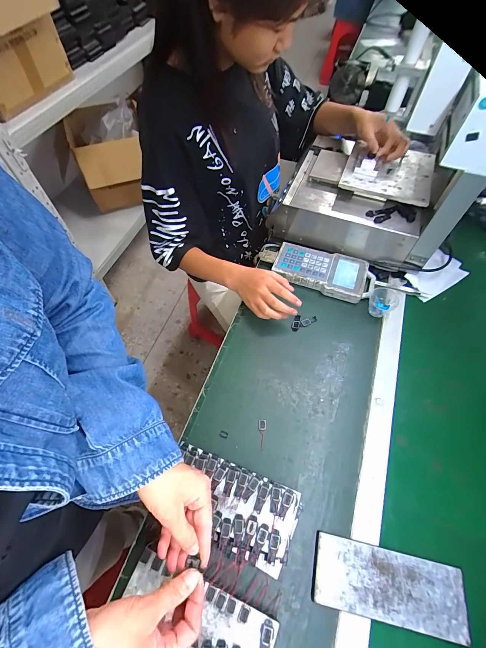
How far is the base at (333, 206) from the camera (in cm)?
71.1
